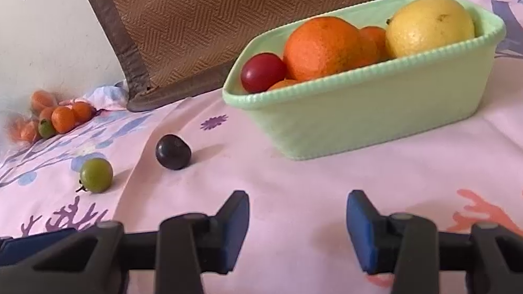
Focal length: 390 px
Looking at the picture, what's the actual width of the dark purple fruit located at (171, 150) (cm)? Best guess: 2.7 centimetres.
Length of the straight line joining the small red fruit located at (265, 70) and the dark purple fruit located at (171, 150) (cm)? My estimate is 9.0 centimetres.
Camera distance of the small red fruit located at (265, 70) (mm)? 249 millimetres from the camera.
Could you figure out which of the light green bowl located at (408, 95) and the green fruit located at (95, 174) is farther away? I think the green fruit.
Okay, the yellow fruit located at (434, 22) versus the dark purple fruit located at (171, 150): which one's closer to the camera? The yellow fruit, by the look of it.
